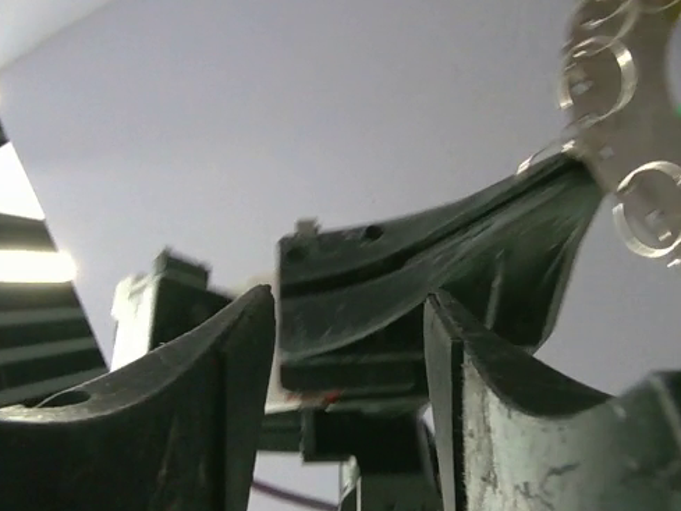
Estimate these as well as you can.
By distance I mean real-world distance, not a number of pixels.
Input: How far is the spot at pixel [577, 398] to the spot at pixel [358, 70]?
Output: Roughly 698 millimeters in a straight line.
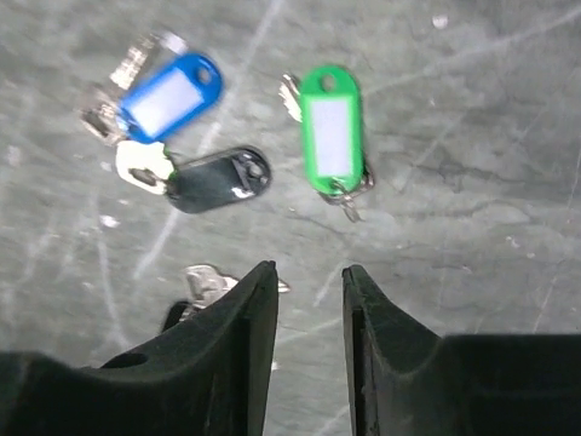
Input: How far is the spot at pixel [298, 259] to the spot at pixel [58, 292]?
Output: Roughly 143 millimeters in a straight line.
